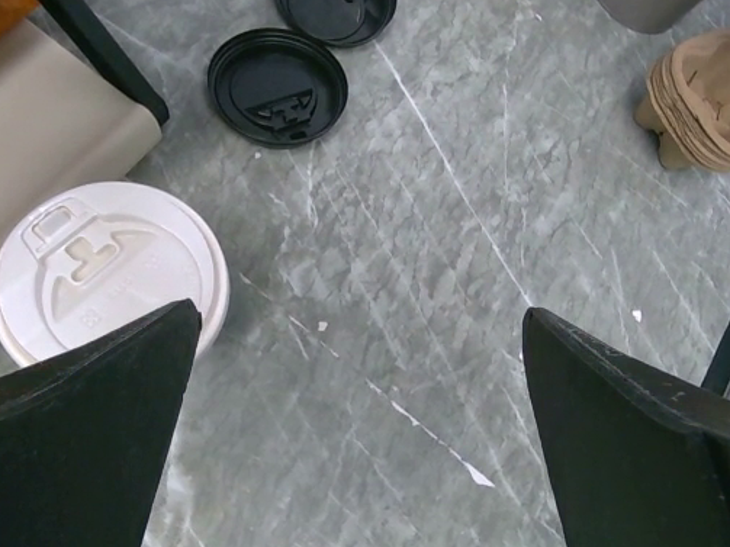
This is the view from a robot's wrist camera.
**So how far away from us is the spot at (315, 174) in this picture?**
38.6 centimetres

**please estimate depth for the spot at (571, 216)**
43.4 centimetres

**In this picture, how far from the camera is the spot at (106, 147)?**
32.7 centimetres

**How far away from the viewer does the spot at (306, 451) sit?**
34.3 centimetres

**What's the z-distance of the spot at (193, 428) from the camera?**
33.0 centimetres

